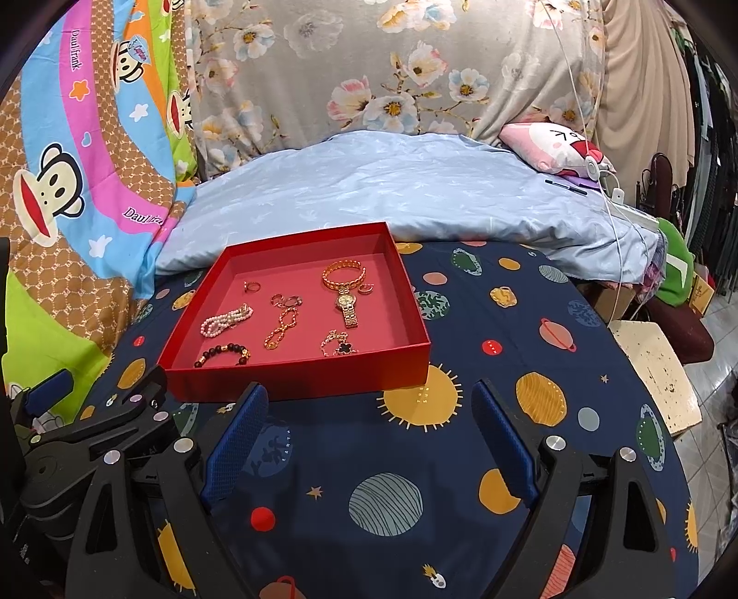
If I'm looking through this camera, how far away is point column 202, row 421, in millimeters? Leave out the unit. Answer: 216
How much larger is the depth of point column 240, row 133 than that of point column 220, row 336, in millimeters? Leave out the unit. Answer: 630
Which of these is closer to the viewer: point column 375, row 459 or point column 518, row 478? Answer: point column 518, row 478
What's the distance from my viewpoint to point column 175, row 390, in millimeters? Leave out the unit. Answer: 216
